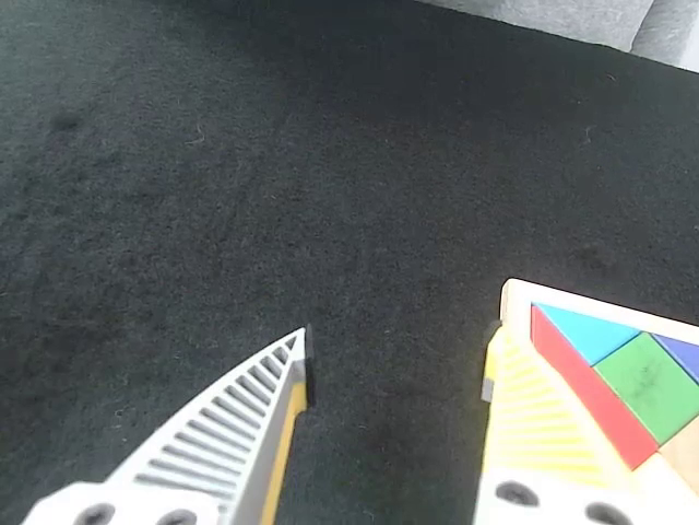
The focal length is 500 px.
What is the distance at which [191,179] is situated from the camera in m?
0.240

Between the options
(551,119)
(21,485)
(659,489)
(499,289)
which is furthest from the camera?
(551,119)

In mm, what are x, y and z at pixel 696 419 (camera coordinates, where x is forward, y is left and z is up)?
(200, -145, -66)

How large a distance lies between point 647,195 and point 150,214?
0.261 m

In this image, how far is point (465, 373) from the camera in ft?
0.660

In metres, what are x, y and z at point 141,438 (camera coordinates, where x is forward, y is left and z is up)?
(0.172, 0.068, -0.063)

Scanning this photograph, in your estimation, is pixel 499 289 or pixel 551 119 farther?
pixel 551 119

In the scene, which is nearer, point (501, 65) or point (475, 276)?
point (475, 276)

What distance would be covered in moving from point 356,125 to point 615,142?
15.6cm

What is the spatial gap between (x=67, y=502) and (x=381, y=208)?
19.2 cm

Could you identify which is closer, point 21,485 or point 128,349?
point 21,485

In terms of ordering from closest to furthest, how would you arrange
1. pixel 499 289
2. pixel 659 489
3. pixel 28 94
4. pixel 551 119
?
1. pixel 659 489
2. pixel 499 289
3. pixel 28 94
4. pixel 551 119

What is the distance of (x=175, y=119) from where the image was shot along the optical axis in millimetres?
262

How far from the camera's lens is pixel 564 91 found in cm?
32.1

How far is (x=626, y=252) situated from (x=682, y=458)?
10.0 cm

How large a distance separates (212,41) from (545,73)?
0.707 feet

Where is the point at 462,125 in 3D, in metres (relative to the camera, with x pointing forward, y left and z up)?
(0.289, -0.072, 0.076)

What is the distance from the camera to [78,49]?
0.939ft

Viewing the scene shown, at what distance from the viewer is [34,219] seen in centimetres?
21.6

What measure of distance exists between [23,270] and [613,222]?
27.7 centimetres

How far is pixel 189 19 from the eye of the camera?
31.7cm

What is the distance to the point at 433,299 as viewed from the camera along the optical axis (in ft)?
0.718

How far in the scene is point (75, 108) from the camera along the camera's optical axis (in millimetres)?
258
